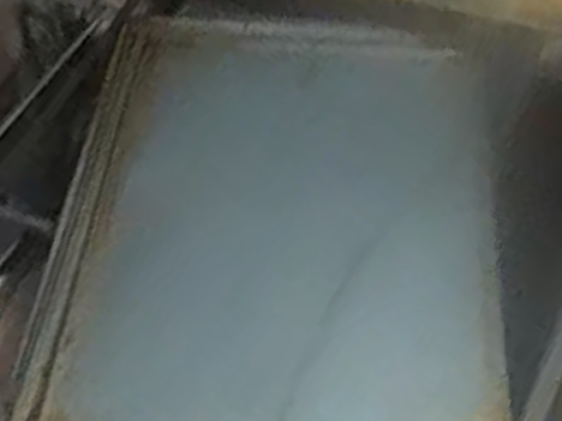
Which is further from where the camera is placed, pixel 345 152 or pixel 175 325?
pixel 345 152

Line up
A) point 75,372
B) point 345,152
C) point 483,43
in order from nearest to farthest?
1. point 75,372
2. point 345,152
3. point 483,43

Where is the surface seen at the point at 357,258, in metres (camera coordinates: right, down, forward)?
(0.063, 0.040, 0.704)

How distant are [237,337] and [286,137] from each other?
21.6 cm

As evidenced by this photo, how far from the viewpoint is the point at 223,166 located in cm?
77.3

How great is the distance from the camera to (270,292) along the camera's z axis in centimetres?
69.1

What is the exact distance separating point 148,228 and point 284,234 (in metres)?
0.11

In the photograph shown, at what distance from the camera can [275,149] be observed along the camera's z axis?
0.79 meters

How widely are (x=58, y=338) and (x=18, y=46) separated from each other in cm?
67.8

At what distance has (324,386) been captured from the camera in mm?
629

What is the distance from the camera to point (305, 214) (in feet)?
2.44

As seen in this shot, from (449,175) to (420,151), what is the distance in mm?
40

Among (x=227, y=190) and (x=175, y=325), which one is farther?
(x=227, y=190)

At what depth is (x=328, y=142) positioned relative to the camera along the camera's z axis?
79.2 cm

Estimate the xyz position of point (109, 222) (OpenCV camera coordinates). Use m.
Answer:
(-0.140, 0.011, 0.729)

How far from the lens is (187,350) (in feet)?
2.15

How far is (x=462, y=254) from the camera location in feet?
2.27

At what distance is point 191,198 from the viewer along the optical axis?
0.75 meters

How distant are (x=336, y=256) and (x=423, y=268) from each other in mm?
72

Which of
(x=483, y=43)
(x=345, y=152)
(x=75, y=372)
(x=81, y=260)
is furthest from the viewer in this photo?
(x=483, y=43)

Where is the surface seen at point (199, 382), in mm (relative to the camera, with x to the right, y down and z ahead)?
(-59, 127, 636)

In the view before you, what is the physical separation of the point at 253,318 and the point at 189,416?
0.10m
